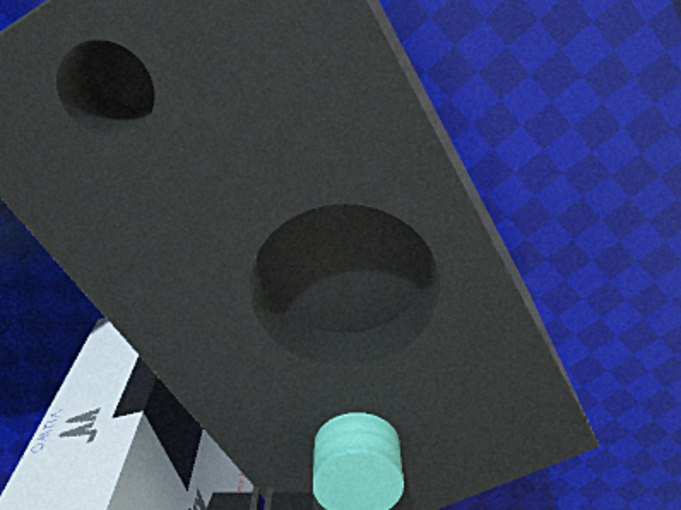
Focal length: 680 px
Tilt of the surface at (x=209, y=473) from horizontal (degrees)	90
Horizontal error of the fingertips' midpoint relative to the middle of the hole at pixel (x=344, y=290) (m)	0.014
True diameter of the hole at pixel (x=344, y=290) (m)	0.040
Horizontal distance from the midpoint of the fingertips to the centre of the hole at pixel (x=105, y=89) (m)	0.059
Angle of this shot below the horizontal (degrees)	61
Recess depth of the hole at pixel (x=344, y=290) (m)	0.013
